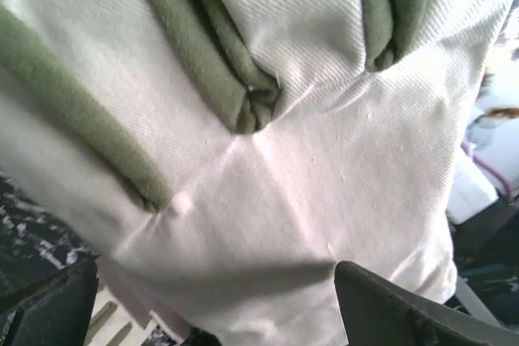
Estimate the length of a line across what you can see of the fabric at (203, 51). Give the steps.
Real span ≈ 1.6 cm
Edge pixels: (183, 65), (236, 30)
Span in pixels = √((236 - 183)² + (65 - 30)²) = 64 px
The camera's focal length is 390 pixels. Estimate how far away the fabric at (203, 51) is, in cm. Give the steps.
Distance from the camera = focal length · real span / span in pixels = 390 · 1.6 / 64 = 9.8 cm
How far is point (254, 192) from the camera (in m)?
0.126
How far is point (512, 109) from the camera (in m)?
0.650
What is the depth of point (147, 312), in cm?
58.2
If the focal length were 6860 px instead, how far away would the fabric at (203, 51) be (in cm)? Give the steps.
Distance from the camera = focal length · real span / span in pixels = 6860 · 1.6 / 64 = 171.5 cm
